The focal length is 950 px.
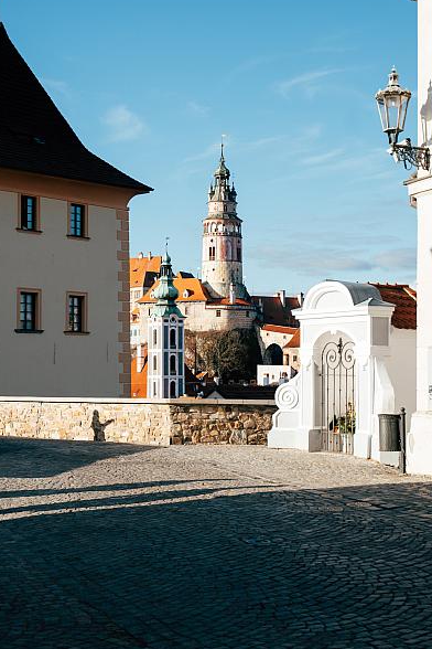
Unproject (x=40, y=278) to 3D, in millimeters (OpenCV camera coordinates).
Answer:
(-5386, -1402, 29222)

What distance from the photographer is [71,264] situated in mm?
29949

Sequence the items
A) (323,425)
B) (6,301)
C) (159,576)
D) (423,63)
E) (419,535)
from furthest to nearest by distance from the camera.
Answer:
(6,301), (323,425), (423,63), (419,535), (159,576)

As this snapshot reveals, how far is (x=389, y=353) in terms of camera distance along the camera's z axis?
673 inches

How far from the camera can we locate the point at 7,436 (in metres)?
24.0

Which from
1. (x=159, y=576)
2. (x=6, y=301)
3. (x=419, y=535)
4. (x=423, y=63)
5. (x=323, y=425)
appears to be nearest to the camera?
(x=159, y=576)

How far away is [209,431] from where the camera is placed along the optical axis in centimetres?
2005

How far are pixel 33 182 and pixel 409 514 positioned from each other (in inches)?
834

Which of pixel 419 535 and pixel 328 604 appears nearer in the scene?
pixel 328 604

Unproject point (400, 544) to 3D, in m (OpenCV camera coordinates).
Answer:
(1.64, 1.95, 8.46)

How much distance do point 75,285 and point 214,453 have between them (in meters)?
13.5

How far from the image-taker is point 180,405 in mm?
20089

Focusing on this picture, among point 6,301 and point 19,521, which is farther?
point 6,301

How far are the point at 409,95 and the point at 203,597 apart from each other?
30.9ft

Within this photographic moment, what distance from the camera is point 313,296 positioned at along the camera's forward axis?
59.8 feet

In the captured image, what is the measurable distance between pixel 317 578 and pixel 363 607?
0.87 meters

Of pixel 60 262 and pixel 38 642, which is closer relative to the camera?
pixel 38 642

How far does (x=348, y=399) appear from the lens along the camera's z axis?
17847 mm

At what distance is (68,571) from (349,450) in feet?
34.2

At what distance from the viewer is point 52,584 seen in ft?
23.8

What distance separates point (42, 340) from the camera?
29.2 meters

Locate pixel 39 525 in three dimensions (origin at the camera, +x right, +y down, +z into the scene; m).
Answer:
(-1.84, 2.09, 9.90)

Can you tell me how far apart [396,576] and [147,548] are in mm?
2418
